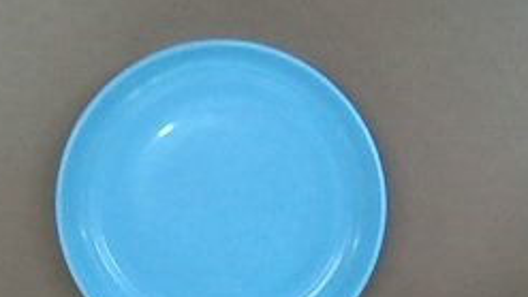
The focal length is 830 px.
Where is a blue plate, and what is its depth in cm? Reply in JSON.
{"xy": [221, 186], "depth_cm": 51.8}
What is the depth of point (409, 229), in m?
0.527
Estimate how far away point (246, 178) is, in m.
0.518
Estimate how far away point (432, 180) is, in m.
0.522
